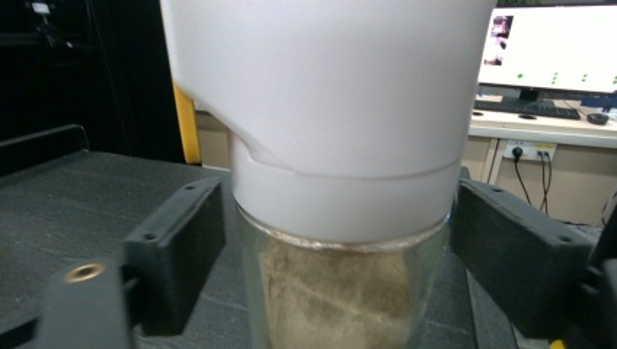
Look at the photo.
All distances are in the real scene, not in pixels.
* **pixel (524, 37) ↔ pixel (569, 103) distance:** 1.4 feet
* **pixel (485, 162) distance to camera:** 4.6 feet
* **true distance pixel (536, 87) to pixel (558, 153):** 1.6 feet
